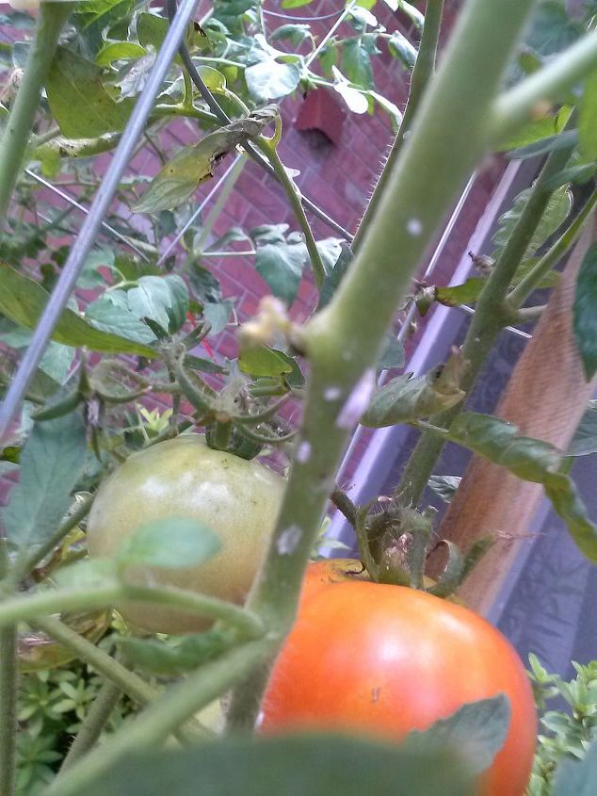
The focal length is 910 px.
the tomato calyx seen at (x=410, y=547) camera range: 29.4 cm
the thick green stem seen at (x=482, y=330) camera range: 32.2 cm
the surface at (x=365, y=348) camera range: 16.7 cm
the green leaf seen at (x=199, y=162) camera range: 32.9 cm
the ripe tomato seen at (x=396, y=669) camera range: 25.4 cm
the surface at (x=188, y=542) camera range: 17.3 cm
